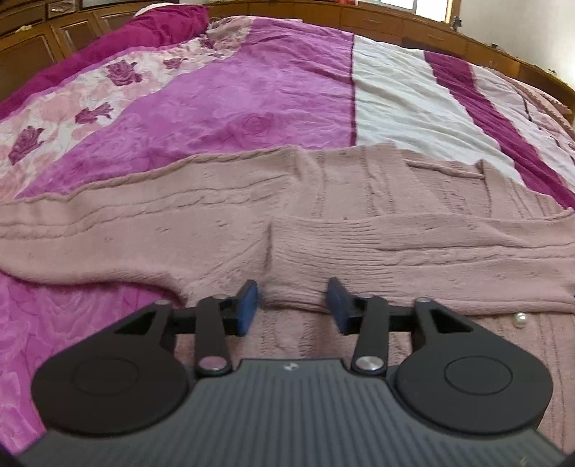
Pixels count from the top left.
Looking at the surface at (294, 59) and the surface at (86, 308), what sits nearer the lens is the surface at (86, 308).
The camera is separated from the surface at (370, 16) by one hundred sixty-three centimetres.
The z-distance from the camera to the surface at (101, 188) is twenty-three centimetres.
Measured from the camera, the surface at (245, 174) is twenty-five centimetres away.
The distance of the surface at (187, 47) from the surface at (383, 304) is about one hundred ten centimetres.
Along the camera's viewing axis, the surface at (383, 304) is nine centimetres out.
